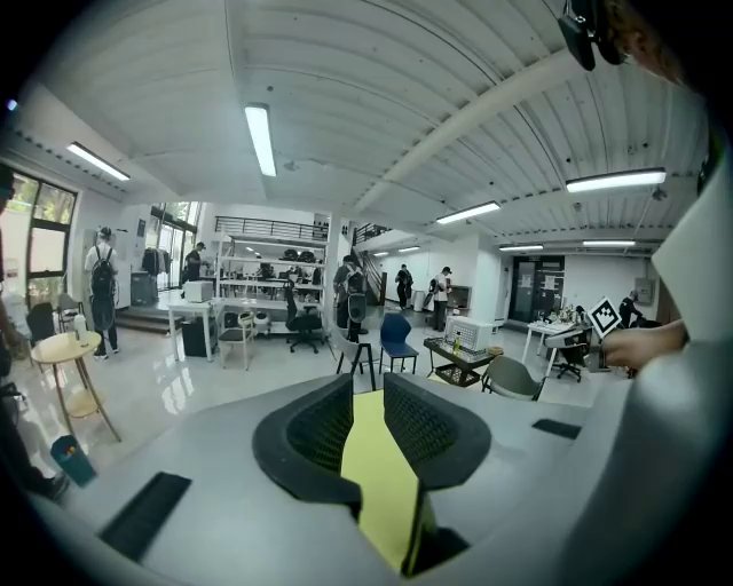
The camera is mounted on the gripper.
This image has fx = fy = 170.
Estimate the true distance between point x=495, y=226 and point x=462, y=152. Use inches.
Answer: 121.1
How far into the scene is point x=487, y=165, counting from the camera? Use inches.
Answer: 71.9
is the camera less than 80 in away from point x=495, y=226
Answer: No
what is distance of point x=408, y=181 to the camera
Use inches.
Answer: 105.6
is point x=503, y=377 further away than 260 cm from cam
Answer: No
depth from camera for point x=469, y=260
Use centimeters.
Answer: 481.0
